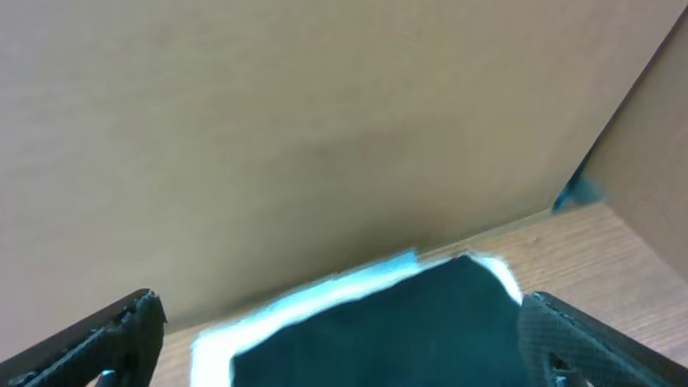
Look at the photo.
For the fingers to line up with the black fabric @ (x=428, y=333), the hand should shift 0.08 m right.
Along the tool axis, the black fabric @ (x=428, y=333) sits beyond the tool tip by 0.19 m.
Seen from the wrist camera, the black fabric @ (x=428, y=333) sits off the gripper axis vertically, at 0.21 m down.
